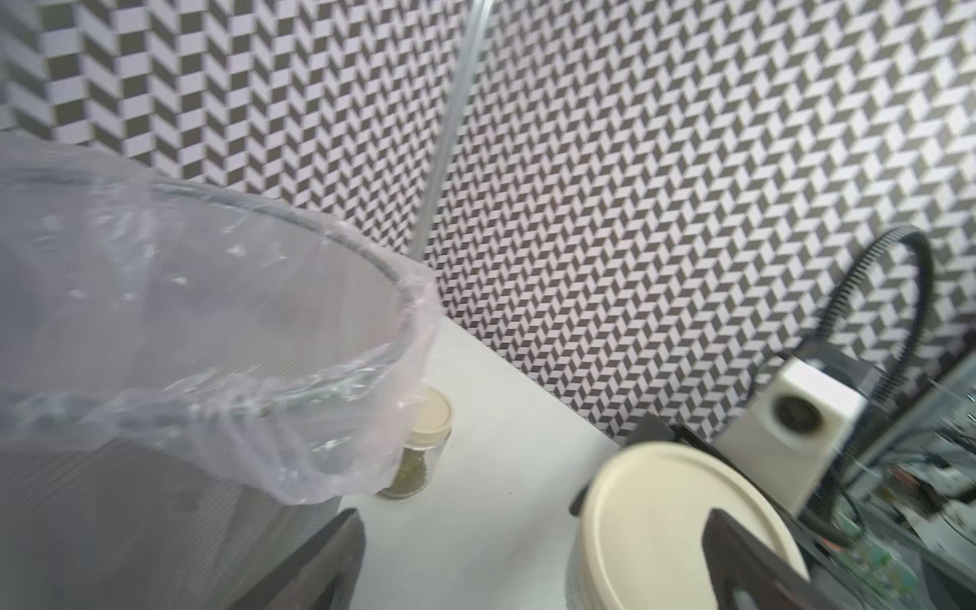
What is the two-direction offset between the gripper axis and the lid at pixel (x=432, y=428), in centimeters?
left: 8.6 cm; down: 18.0 cm

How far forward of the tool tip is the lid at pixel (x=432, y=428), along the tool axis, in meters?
about 0.223 m

